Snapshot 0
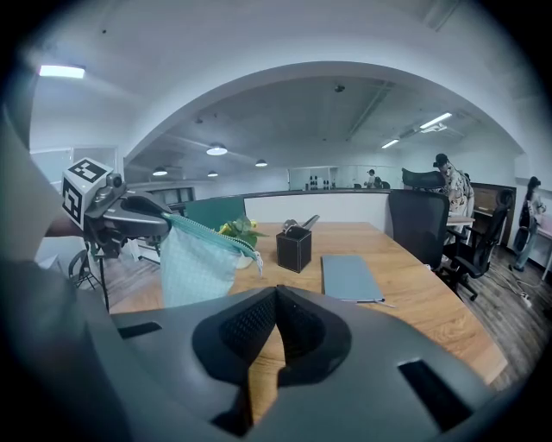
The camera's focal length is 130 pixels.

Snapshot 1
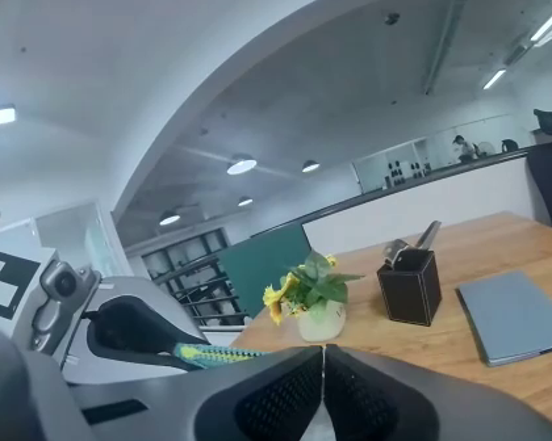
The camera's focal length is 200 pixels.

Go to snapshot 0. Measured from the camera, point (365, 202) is thirty-two inches away.
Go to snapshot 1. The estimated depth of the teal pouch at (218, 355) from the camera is four inches.
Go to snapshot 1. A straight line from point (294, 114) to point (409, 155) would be one hundred twenty inches long.
